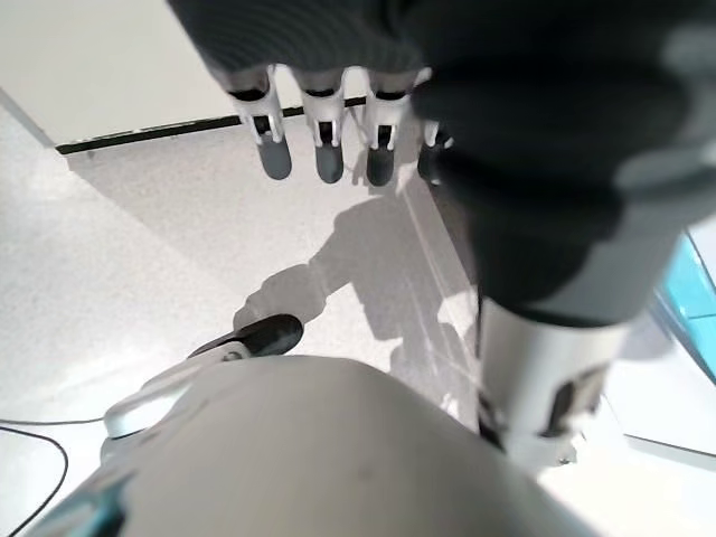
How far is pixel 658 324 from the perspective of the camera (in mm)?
431

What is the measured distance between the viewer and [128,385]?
1.804 feet

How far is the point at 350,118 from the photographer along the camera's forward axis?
767 mm

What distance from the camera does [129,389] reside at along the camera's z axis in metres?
0.549

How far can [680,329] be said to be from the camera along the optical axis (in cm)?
41.2

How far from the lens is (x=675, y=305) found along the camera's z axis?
1.339ft

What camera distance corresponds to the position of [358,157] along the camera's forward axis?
2.464 ft

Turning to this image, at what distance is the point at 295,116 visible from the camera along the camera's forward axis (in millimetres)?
736
